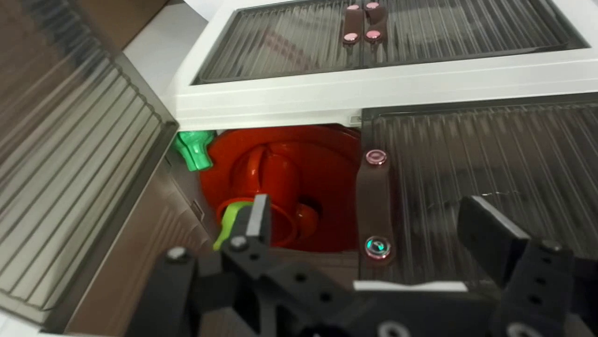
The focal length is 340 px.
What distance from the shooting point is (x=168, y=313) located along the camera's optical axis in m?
0.085

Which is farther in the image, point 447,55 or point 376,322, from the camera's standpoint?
point 447,55

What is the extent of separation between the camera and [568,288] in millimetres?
89

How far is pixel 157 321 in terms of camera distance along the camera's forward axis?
3.25 inches

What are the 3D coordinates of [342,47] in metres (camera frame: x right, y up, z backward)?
(0.049, 0.143, -0.399)

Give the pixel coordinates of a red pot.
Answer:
(327, 187)

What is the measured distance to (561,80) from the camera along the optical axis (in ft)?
0.973

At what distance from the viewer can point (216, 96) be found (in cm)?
40.5

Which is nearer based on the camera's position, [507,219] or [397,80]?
[507,219]

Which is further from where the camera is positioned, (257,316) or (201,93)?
(201,93)

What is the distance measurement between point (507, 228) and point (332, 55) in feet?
1.016

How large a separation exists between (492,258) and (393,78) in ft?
0.799

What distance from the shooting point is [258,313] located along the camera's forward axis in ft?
0.349

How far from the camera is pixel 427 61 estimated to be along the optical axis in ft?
1.135

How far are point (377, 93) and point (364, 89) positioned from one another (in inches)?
0.58

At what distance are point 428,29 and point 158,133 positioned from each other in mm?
331

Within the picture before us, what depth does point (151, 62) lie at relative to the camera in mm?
1195

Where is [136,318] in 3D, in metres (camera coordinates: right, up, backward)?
(-0.040, -0.036, -0.084)
